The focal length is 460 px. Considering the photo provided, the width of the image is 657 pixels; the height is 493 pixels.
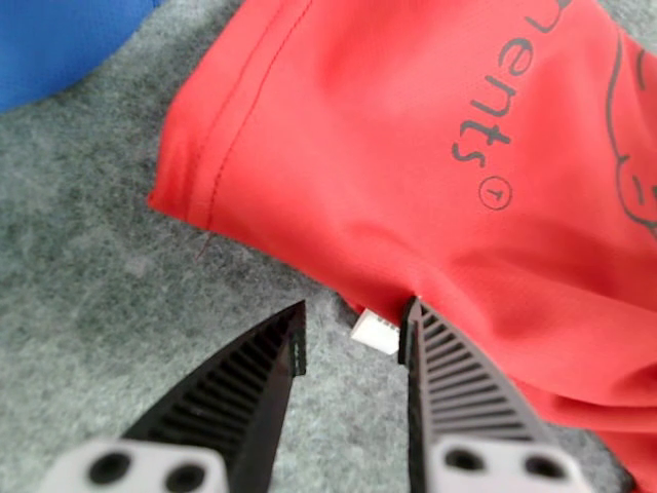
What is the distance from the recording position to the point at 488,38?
0.143m

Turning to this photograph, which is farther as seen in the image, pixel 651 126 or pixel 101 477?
pixel 651 126

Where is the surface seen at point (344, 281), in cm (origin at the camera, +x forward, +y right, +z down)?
(12.6, 0.4, 0.9)

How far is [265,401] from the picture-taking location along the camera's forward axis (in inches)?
3.67

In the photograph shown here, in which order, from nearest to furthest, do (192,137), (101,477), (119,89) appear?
(101,477) < (192,137) < (119,89)

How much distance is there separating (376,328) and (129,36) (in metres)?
0.117

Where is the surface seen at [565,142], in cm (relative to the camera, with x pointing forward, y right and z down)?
(15.0, 7.7, -3.4)

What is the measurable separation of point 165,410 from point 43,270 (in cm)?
7.3

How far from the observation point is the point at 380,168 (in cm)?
13.9

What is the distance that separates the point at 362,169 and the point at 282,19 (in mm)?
48

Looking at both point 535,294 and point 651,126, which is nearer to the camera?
point 535,294

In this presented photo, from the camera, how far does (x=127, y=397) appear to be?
0.130m

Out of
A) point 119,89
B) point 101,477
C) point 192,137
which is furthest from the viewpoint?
point 119,89

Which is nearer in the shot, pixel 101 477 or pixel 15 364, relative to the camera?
pixel 101 477

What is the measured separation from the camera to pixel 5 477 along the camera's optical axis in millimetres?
121

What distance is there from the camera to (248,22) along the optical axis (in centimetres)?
12.9

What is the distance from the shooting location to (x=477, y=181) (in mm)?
150

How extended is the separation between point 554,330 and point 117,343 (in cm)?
12.4

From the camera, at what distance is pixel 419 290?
0.424 feet

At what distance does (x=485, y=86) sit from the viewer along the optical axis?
0.148 metres

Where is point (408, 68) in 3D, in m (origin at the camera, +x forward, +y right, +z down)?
(0.138, 0.024, -0.053)

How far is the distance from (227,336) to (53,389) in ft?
0.157

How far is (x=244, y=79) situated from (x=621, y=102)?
12.5 cm
